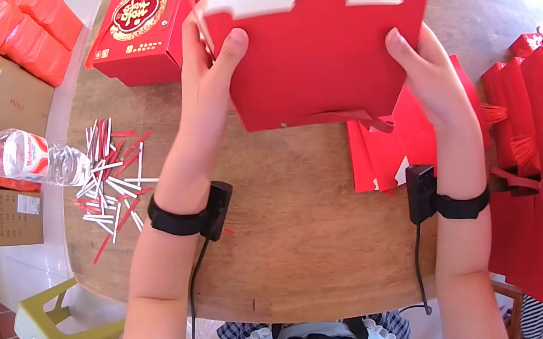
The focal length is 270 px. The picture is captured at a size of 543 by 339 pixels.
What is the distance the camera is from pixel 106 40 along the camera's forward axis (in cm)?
28.5

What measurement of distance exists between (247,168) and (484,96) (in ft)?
1.443

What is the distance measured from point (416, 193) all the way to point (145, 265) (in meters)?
0.324

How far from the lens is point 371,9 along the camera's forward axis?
16.0 cm

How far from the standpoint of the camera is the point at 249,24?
0.176 m

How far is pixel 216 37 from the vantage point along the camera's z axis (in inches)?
7.10

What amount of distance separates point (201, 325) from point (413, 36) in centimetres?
119.2

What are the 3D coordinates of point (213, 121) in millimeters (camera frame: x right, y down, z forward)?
(-47, -39, 211)

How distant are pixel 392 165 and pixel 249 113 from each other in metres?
0.207

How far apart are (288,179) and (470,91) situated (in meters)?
0.330

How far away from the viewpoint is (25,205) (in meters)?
1.042

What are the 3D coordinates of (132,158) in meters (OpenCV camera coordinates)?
(-0.215, -0.013, 0.377)

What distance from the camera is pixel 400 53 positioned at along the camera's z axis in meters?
0.181

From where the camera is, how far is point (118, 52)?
28.1 cm

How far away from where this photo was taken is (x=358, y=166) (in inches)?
13.69

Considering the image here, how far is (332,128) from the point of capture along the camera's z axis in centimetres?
37.1

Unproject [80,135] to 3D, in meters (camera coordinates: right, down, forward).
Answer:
(-0.341, -0.051, 0.390)

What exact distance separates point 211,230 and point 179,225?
55 mm
